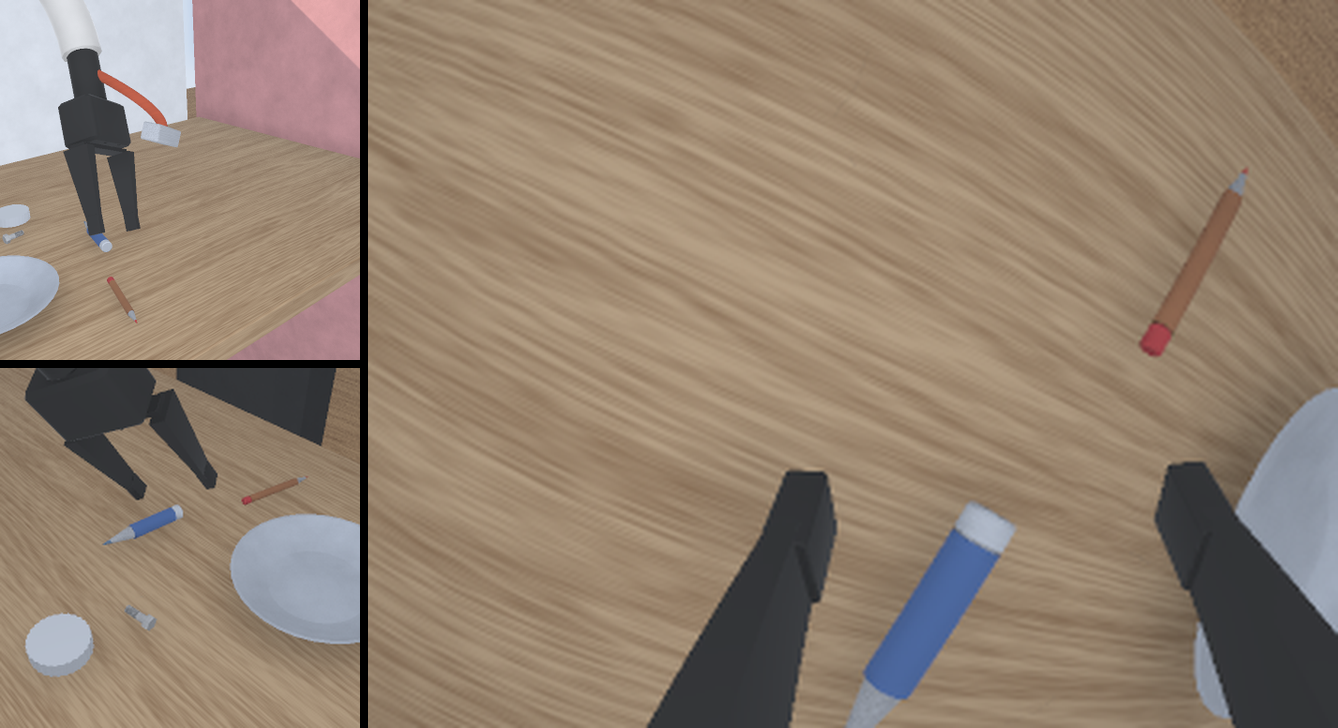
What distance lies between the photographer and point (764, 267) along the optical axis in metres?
0.136

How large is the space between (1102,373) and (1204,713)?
7.86 inches

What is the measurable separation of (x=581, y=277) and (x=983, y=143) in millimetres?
115

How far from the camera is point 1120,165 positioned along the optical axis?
0.513 ft

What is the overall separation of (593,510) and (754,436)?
0.049 metres

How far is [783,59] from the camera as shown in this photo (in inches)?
5.20

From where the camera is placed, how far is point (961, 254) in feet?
0.482

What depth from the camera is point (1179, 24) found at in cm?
15.9

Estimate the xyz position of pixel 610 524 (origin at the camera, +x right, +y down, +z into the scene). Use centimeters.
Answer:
(-6.6, 4.1, 13.2)

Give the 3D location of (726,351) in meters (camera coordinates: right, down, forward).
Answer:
(-0.032, -0.003, 0.136)

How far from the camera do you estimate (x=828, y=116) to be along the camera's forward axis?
13.6cm

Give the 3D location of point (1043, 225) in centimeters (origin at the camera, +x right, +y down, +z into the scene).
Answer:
(5.6, -4.2, 15.2)

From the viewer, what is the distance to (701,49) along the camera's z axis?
0.417 ft

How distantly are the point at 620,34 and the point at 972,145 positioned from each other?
10.6 centimetres

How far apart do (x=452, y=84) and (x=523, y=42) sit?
0.93 inches

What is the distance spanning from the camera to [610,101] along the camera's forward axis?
12.4 centimetres

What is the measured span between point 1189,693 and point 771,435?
0.225 meters

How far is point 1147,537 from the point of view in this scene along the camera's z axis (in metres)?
0.170
